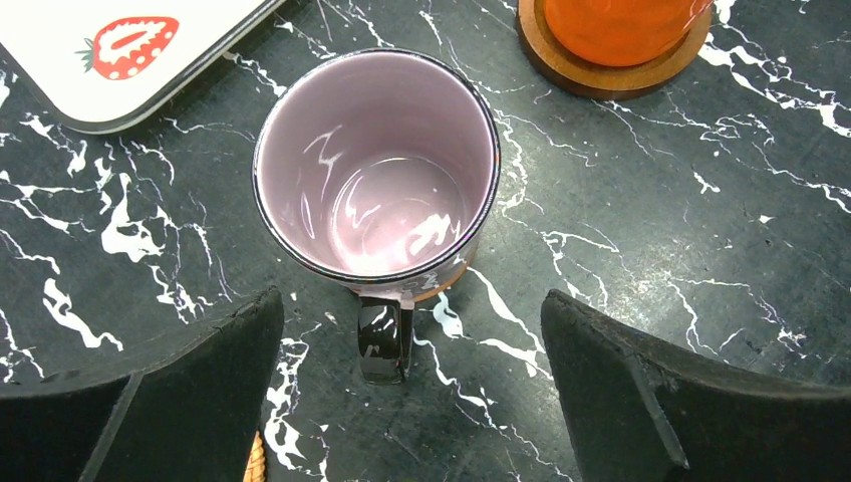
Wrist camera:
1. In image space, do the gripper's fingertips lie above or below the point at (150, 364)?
In the 2D image, the gripper's fingertips are above the point at (150, 364).
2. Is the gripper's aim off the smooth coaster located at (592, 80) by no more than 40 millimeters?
no
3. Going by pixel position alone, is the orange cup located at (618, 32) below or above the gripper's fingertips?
The orange cup located at (618, 32) appears above the gripper's fingertips in the image.
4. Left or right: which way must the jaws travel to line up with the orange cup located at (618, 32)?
Looks like right.
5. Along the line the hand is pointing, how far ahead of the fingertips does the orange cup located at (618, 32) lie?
Still 135 millimeters.
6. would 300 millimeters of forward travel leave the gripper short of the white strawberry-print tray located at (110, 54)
no
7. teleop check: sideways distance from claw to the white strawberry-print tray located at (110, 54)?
I'd say 195 millimeters to the left.
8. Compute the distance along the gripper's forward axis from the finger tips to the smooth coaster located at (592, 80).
Around 144 millimeters forward.
